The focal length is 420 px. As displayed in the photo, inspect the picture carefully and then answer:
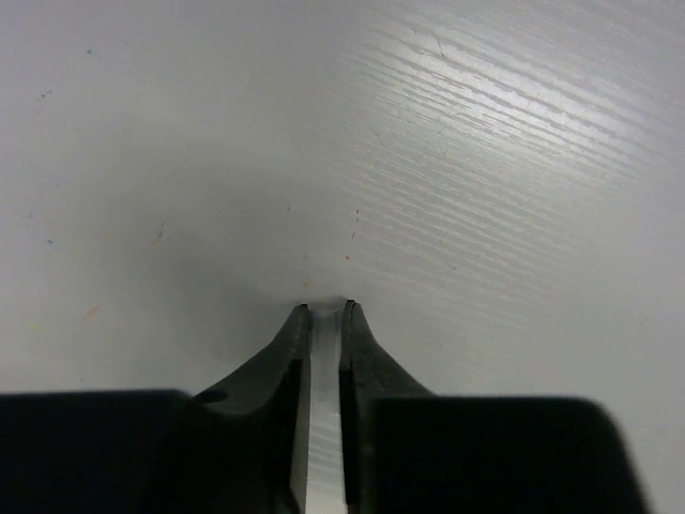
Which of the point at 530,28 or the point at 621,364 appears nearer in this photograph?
the point at 530,28

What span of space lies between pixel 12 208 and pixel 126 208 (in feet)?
0.12

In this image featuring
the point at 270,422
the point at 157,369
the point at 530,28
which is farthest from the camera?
the point at 157,369

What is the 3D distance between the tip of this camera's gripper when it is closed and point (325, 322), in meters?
0.003

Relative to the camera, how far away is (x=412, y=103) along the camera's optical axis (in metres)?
0.13

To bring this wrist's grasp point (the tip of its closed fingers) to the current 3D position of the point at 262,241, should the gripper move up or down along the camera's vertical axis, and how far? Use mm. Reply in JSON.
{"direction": "up", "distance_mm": 25}

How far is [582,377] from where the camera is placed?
6.14 inches

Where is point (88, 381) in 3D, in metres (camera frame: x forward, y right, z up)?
(0.153, -0.094, -0.044)

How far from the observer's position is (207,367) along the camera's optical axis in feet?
0.50

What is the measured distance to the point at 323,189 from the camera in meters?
0.14

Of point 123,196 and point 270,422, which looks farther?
point 123,196

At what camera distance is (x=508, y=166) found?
0.453ft

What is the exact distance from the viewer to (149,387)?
0.505 ft

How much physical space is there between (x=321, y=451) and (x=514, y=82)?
5.76 inches

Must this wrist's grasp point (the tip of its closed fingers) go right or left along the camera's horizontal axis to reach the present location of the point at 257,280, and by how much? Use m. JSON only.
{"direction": "left", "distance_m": 0.025}

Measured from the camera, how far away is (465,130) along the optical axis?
0.14 meters

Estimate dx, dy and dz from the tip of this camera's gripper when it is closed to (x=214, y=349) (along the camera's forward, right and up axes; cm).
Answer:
(0.2, -4.1, -1.3)

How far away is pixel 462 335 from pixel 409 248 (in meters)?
0.04

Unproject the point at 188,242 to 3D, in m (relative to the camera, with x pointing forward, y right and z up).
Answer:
(0.142, -0.052, 0.006)

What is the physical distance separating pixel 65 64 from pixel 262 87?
0.199ft

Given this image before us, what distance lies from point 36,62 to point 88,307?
0.261 ft

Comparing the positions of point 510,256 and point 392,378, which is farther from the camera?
point 510,256

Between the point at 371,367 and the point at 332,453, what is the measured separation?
88 millimetres

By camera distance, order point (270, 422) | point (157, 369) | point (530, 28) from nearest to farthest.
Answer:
point (270, 422)
point (530, 28)
point (157, 369)

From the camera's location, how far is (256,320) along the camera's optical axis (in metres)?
0.15

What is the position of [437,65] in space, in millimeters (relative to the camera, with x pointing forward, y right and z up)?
(131, 29, 60)

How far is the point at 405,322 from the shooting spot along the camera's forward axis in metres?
0.15
